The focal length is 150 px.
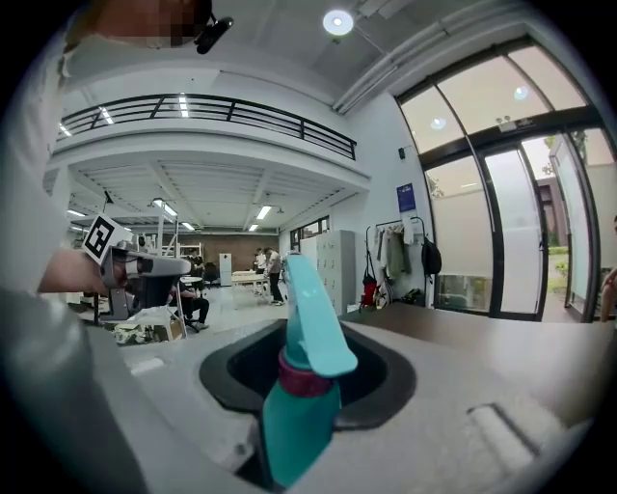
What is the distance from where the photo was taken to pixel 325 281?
127.53 inches

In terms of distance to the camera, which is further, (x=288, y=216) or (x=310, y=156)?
(x=288, y=216)

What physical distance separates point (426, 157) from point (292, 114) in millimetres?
2452

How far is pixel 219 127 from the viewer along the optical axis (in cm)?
131.7

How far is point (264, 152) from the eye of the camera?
5.558 ft

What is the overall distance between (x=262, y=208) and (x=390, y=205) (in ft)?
9.118

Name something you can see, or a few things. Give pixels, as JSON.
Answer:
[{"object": "teal spray bottle", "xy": [298, 416]}]

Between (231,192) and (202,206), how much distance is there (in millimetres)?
1397

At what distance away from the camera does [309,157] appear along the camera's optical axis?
203.0 centimetres

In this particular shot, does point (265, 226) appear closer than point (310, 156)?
No

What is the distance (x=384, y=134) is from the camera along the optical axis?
7.359 feet

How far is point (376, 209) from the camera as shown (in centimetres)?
256.2

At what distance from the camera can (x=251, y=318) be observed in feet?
8.916

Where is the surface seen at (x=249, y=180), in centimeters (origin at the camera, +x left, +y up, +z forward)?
(121.8, 134.5, 264.3)

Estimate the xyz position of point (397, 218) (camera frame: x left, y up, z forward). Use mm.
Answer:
(-1450, 495, 2194)

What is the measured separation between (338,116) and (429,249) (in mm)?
3657

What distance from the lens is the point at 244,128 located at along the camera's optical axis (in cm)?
147.8

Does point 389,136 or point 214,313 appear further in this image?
point 214,313
